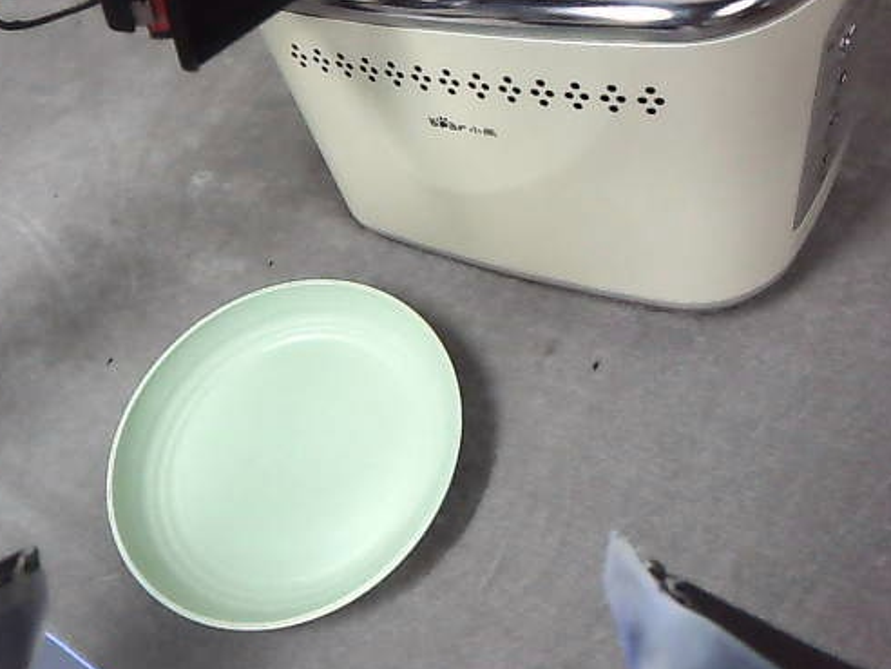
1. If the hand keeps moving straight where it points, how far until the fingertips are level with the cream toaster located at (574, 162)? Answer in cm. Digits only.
23.1
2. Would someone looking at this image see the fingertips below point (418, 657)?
no
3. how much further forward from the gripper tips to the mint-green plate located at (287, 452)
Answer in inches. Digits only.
11.4
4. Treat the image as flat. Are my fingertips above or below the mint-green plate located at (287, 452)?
below
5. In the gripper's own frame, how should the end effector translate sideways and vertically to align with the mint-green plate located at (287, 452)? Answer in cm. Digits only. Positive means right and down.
[-2.5, 10.7]
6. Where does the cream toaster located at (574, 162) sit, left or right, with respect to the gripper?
right
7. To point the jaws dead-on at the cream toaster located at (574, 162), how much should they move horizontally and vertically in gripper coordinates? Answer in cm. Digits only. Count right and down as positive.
[9.8, -4.7]
